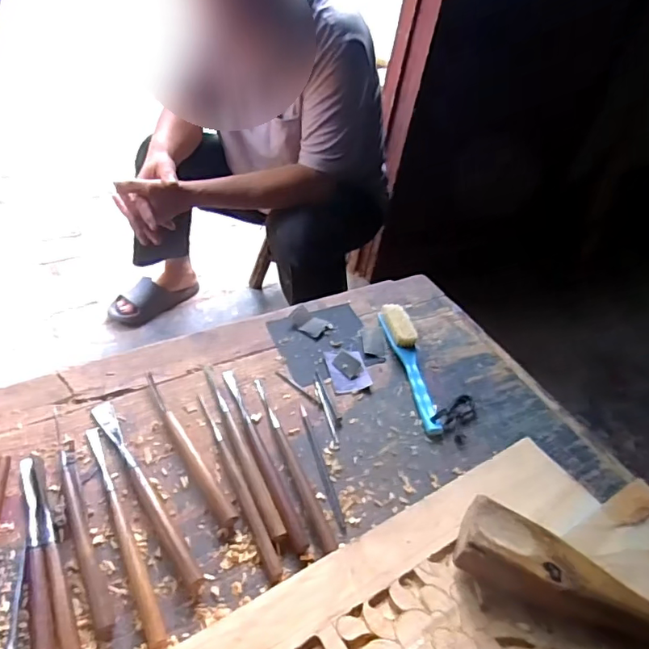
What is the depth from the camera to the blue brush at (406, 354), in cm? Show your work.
Edge pixels: (388, 305), (442, 433)
True span across the view ≈ 20.1 cm
Apparent span = √((442 − 388)² + (433 − 305)²) = 139 px
Focal length ≈ 530 px
Distance from the camera = focal length × true span / apparent span = 530 × 20.1 / 139 = 76.6 cm
